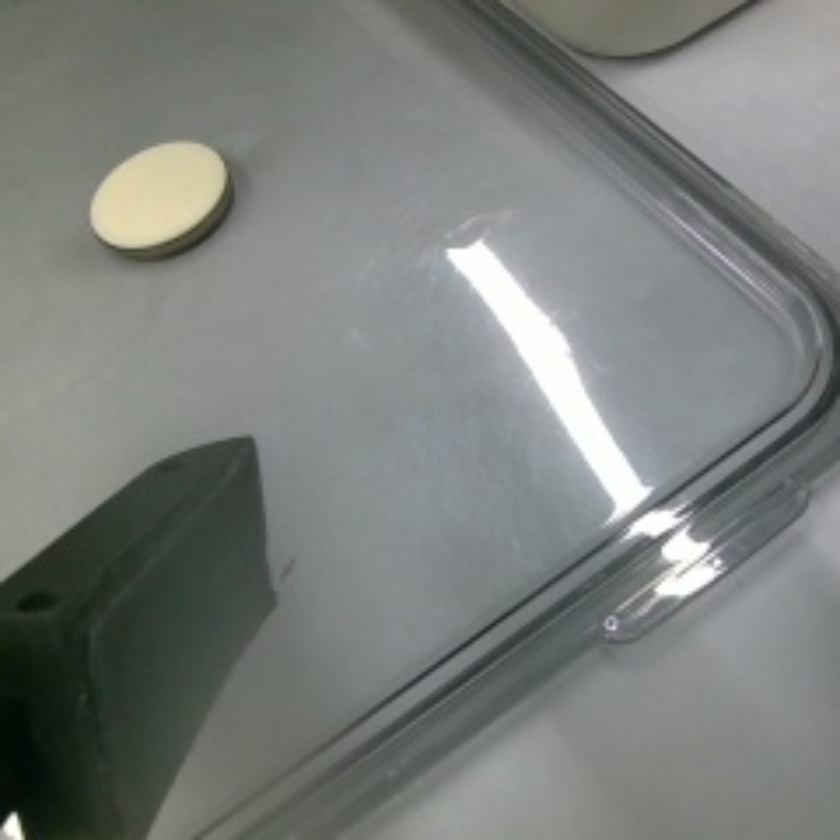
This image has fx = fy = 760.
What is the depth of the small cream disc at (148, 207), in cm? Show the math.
True size ≈ 3.6 cm
Opposite edges: (95, 234), (229, 166)
Size in pixels = √((229 - 95)² + (234 - 166)²) = 150 px
Depth = focal length × true size / size in pixels = 760 × 3.6 / 150 = 18.2 cm
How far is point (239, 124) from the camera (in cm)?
20.2
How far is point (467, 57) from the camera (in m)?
0.201
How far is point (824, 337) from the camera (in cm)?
14.4
